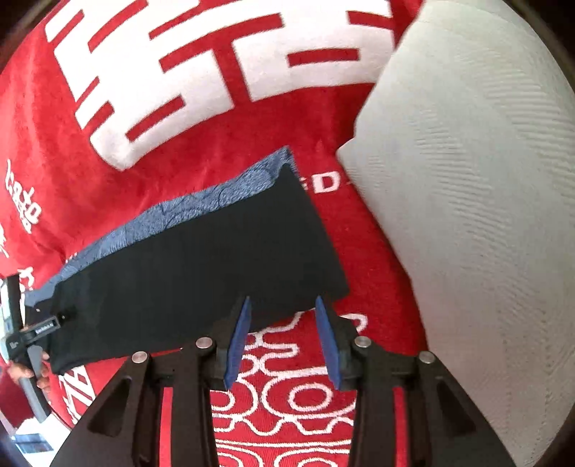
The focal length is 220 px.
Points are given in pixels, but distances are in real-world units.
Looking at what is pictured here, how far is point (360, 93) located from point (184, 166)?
23.5 centimetres

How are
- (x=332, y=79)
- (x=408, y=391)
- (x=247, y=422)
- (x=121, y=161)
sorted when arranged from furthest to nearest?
1. (x=121, y=161)
2. (x=332, y=79)
3. (x=247, y=422)
4. (x=408, y=391)

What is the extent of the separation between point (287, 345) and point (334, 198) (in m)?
0.143

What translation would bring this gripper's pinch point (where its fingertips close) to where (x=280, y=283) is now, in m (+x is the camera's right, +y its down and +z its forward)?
(-0.003, -0.003, 0.061)

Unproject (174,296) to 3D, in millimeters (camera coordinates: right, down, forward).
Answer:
(-112, 53, 206)

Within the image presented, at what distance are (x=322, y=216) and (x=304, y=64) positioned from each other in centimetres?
16.0

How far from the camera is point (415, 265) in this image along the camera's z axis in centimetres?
15.1

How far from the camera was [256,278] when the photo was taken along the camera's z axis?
195 mm

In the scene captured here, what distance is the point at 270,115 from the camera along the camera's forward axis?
216mm

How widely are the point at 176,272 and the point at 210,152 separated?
0.149m

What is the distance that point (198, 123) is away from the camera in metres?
0.209

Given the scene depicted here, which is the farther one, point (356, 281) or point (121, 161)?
point (121, 161)

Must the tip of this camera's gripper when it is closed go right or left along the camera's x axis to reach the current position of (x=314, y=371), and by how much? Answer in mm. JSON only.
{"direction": "right", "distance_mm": 24}

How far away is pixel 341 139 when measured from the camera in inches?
9.03

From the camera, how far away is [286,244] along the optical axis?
20.0cm

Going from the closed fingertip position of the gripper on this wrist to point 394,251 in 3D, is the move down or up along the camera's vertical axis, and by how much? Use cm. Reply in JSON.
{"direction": "up", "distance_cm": 3.1}

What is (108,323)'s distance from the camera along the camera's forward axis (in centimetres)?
21.4

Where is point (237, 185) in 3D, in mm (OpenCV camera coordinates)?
(-49, -66, 233)

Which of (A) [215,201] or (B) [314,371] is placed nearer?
(B) [314,371]

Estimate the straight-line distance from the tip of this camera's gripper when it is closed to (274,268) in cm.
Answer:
6.8

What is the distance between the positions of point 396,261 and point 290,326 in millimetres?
107

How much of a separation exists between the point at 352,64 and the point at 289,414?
13.34 inches

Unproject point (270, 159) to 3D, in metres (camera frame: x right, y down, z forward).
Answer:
(-0.013, -0.095, 0.234)

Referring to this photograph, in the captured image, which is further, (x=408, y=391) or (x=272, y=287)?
(x=272, y=287)

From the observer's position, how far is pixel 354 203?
0.206m

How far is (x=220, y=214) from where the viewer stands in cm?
22.5

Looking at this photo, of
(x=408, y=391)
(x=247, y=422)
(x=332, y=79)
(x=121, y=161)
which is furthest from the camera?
(x=121, y=161)
